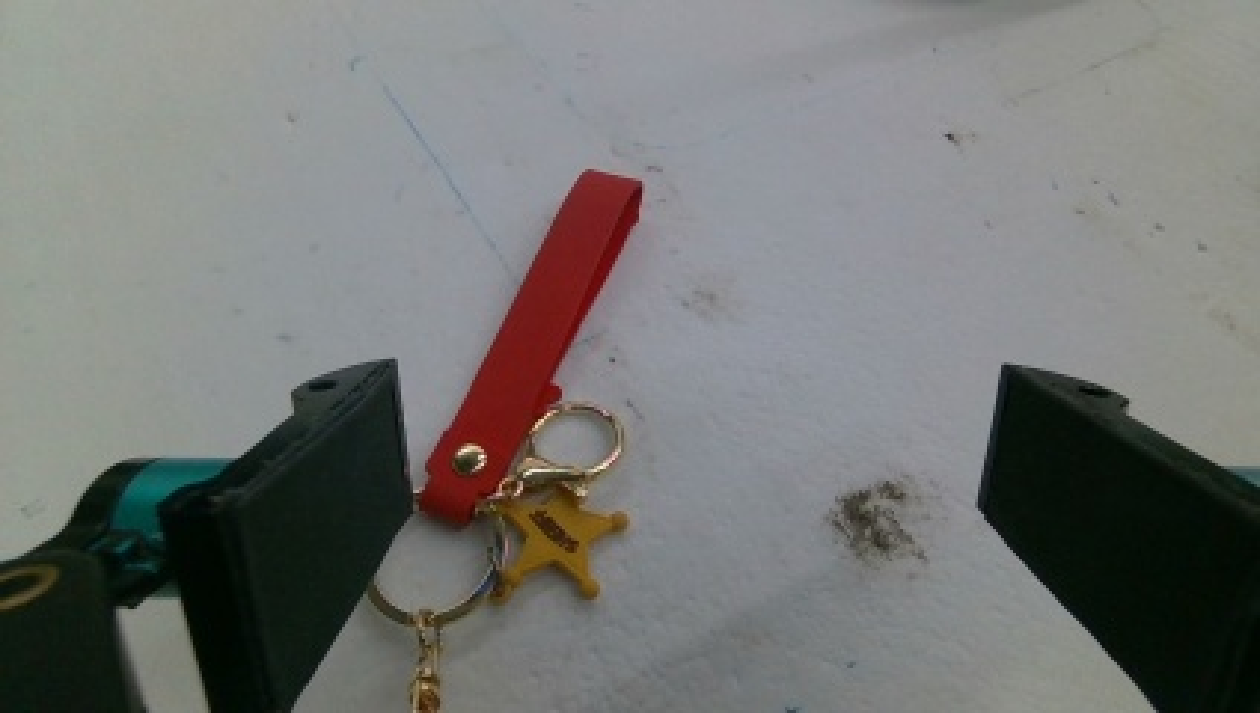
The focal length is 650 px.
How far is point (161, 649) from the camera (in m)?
0.121
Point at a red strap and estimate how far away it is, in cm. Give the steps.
Position in the image: (512, 393)
Endpoints: (499, 330), (560, 361)
Size in the image = √((560 − 499)² + (361 − 330)²) = 68 px
Actual size ≈ 1.8 cm
Distance = focal length × actual size ÷ size in the image = 650 × 1.8 ÷ 68 = 17.2 cm
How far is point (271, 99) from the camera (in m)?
0.221
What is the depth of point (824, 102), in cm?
24.6
